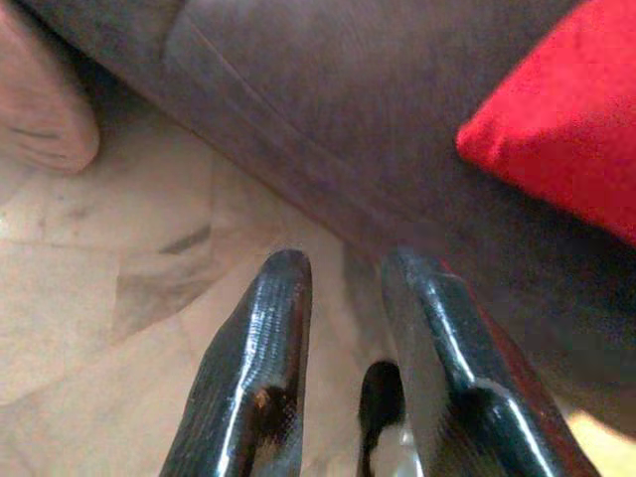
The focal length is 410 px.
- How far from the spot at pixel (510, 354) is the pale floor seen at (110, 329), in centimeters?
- 72cm
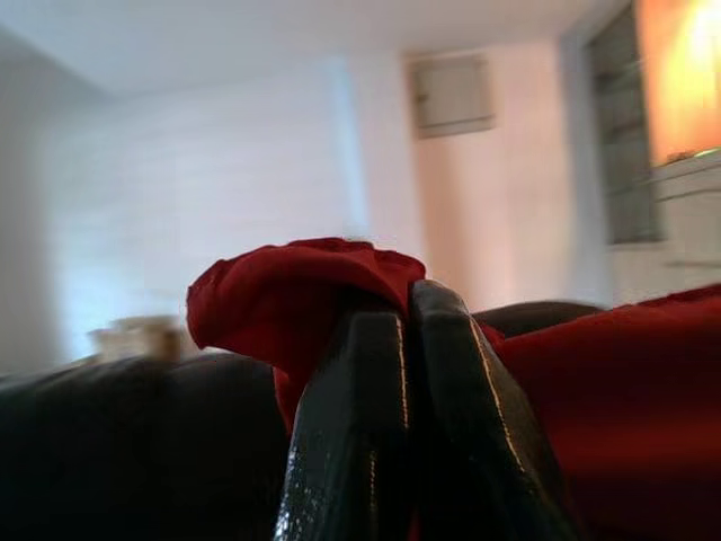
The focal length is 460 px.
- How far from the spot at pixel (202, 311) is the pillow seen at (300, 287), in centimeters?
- 2cm
